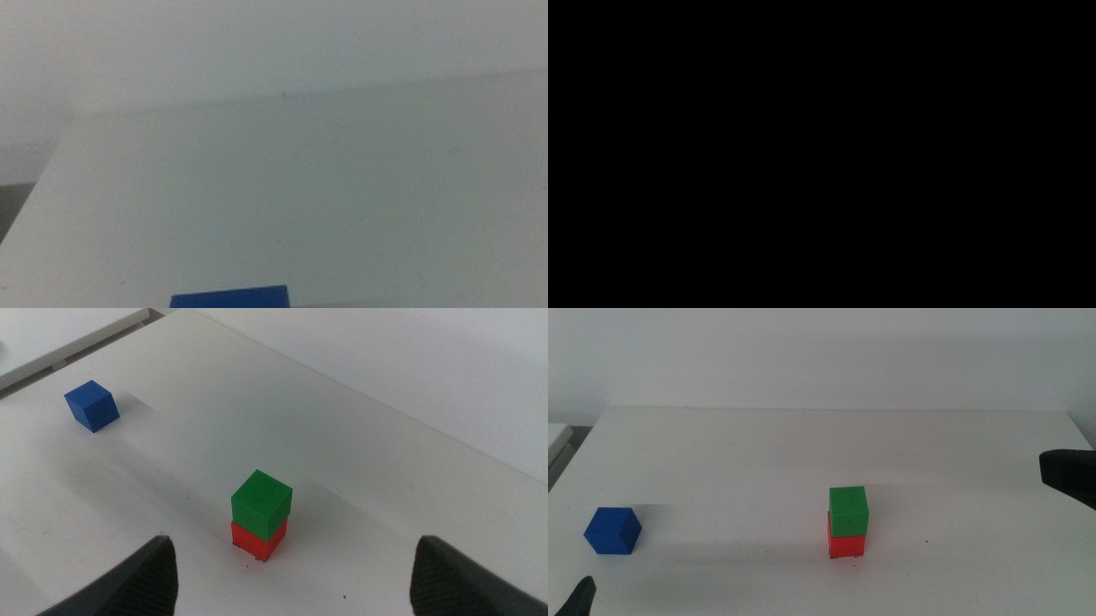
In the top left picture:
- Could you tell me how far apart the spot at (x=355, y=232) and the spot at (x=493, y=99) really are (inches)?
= 7.7
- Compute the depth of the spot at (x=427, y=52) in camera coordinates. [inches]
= 23.9
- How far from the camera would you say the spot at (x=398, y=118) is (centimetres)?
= 57.0
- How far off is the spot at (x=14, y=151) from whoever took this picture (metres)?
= 0.665
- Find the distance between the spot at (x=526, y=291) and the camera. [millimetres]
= 382
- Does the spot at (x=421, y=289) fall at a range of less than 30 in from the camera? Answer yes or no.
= Yes
